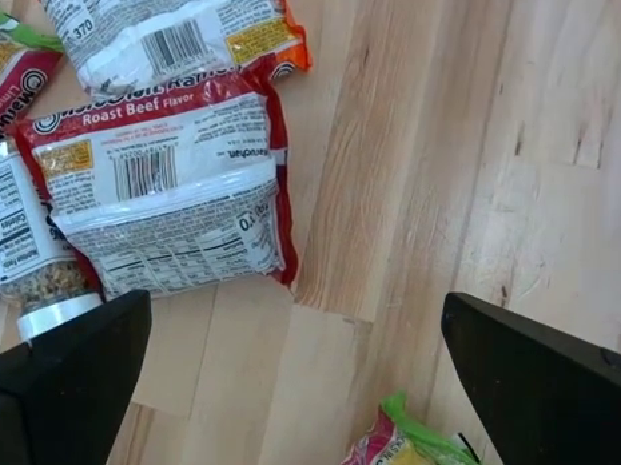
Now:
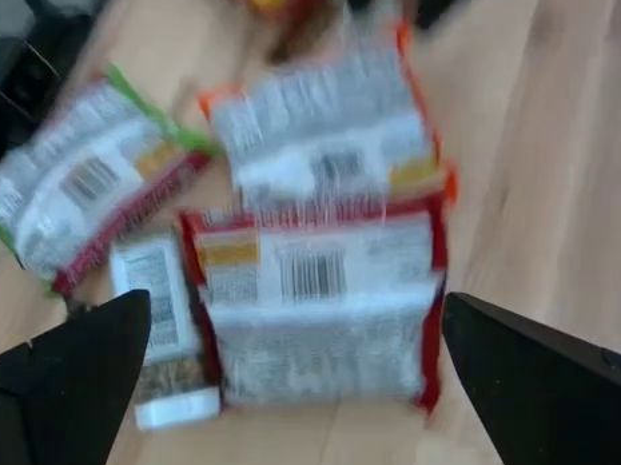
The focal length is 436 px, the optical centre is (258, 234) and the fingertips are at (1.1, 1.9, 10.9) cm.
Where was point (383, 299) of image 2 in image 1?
[216, 186]
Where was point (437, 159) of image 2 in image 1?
[283, 24]
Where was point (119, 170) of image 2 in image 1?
out of view
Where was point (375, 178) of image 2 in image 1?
[216, 56]
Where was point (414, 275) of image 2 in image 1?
[247, 157]
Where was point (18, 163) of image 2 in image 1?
out of view
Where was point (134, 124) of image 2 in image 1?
out of view
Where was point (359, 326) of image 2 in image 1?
[197, 216]
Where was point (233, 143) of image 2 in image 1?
[68, 35]
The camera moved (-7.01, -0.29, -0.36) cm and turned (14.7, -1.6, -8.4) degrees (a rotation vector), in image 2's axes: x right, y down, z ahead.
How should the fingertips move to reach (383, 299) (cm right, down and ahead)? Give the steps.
In image 1: (216, 186)
Lens distortion: small
With the camera's turn undone = (216, 186) rotated by (-14.7, 1.6, 8.4) degrees = (227, 293)
Disparity in x = 227 - 383 = -156 px
Pixels from centre = 227 - 258 = -31 px
Depth = (focal length * move right - pixels from centre * move ahead) / disparity = (436 * (-7.01) - (-31) * (-0.36)) / (-156) = (-3056.36 - 11.16) / (-156) = -3067.52 / (-156) = 19.7 cm
Right of the camera = (x - centre x) * depth / focal length = (383 - 258) * 19.7 / 436 = 5.6 cm
Down from the camera = (y - centre y) * depth / focal length = (299 - 234) * 19.7 / 436 = 2.9 cm
From the fingertips = (right, down, depth) - fingertips = (5.6, 2.9, 19.7) - (1.1, 1.9, 10.9) = (4.5, 1.0, 8.8) cm
Is that point where the fingertips would close? no
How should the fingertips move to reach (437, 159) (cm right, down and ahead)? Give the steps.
In image 1: (283, 24)
Lens distortion: small
With the camera's turn undone = (283, 24) rotated by (-14.7, 1.6, 8.4) degrees = (313, 155)
Disparity in x = 313 - 437 = -124 px
Pixels from centre = 313 - 258 = 55 px
Depth = (focal length * move right - pixels from centre * move ahead) / disparity = (436 * (-7.01) - 55 * (-0.36)) / (-124) = (-3056.36 - (-19.8)) / (-124) = -3036.56 / (-124) = 24.5 cm
Right of the camera = (x - centre x) * depth / focal length = (437 - 258) * 24.5 / 436 = 10.1 cm
Down from the camera = (y - centre y) * depth / focal length = (159 - 234) * 24.5 / 436 = -4.2 cm
From the fingertips = (right, down, depth) - fingertips = (10.1, -4.2, 24.5) - (1.1, 1.9, 10.9) = (9.0, -6.1, 13.6) cm
Is that point where the fingertips would close? no
